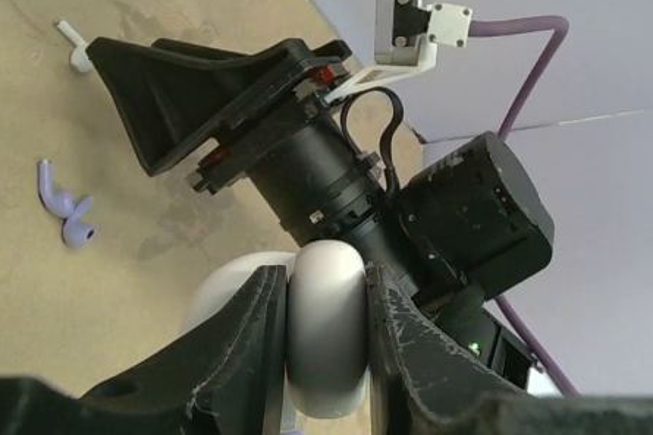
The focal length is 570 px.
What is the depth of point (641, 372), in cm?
75.3
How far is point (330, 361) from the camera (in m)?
0.127
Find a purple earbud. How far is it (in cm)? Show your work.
Location: (78, 232)
Edge pixels: (76, 206), (79, 246)
Apparent size = sqrt((79 - 76)^2 + (246 - 206)^2) = 40 px
Real size: about 2.3 cm
Depth = focal length * real size / apparent size = 570 * 2.3 / 40 = 32.8 cm
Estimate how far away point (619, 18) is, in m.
0.694
